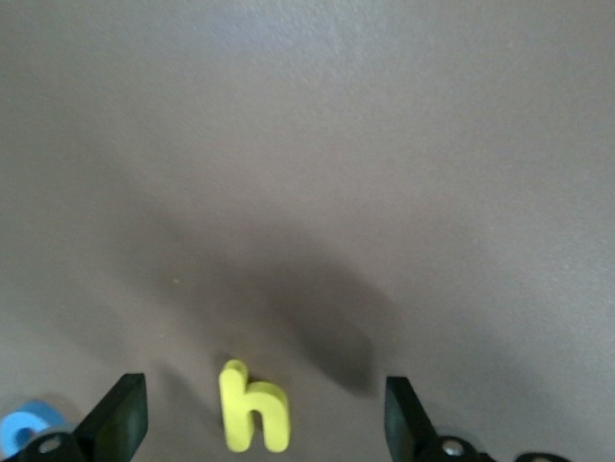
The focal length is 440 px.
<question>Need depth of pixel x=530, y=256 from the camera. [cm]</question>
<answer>14.7 centimetres</answer>
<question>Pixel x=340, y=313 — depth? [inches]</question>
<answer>6.1 inches</answer>
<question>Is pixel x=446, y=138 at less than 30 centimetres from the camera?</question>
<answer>yes</answer>
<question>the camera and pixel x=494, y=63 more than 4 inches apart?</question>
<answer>yes</answer>
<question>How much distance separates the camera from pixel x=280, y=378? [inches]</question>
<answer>6.4 inches</answer>
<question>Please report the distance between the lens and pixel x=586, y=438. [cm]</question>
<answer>15.7 centimetres</answer>
